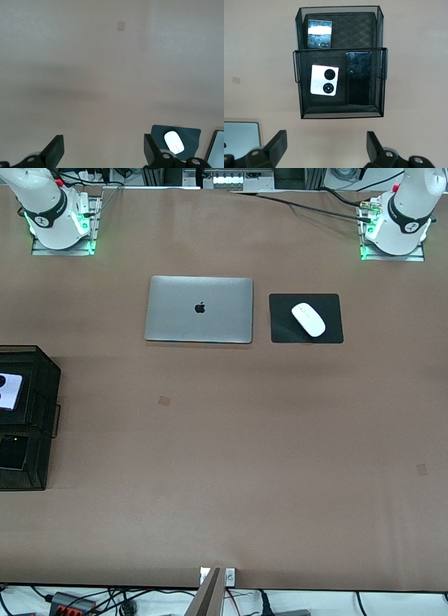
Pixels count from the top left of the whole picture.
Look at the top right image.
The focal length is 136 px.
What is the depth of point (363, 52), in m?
0.395
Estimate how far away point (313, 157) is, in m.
0.599
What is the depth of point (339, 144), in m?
0.586
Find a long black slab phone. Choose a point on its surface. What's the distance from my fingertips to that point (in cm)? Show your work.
Where the fingertips would meet: at (327, 134), depth ≈ 16.4 cm
Long black slab phone: at (358, 78), depth ≈ 43.1 cm
Forward = object depth - fingertip depth = 43.1 - 16.4 = 26.7 cm
Right of the fingertips ≈ 8.0 cm
Down from the fingertips ≈ -7.9 cm
Distance = √(forward² + right² + down²) = √(26.7² + 8.0² + (-7.9)²) = 29.0 cm
